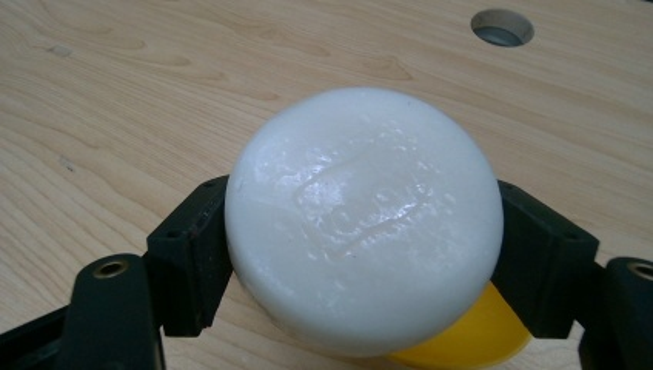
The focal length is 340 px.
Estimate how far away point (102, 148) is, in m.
0.227
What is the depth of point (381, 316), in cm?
6.5
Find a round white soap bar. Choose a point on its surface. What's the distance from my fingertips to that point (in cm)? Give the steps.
Where the fingertips would meet: pixel (352, 204), depth ≈ 11.2 cm
Round white soap bar: pixel (364, 210), depth ≈ 7.2 cm
Forward = object depth - fingertip depth = 7.2 - 11.2 = -4.0 cm
Right of the fingertips ≈ -0.1 cm
Down from the fingertips ≈ -0.1 cm
Distance = √(forward² + right² + down²) = √((-4.0)² + (-0.1)² + (-0.1)²) = 4.0 cm
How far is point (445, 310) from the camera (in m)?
0.067
